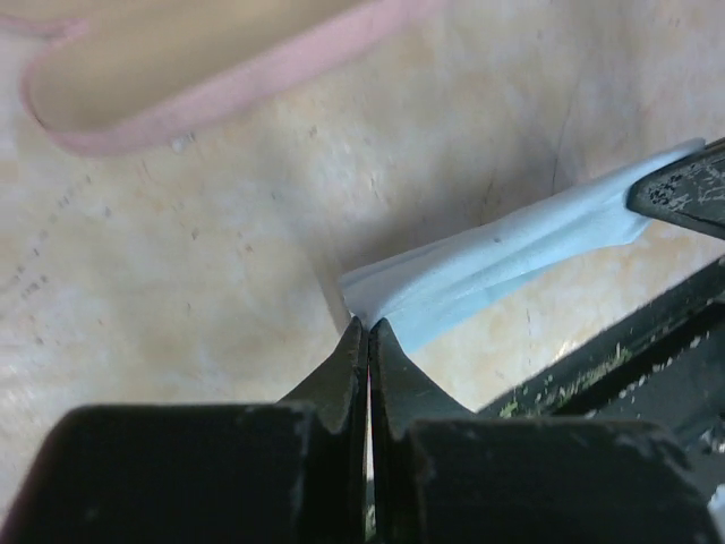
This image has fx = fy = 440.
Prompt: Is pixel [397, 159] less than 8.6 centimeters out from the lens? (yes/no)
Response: no

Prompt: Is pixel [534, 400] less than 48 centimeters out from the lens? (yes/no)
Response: yes

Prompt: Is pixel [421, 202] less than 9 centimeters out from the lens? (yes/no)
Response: no

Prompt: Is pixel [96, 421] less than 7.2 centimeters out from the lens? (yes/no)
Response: yes

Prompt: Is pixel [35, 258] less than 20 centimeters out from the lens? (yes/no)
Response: yes

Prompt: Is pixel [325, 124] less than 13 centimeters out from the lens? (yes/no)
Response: no

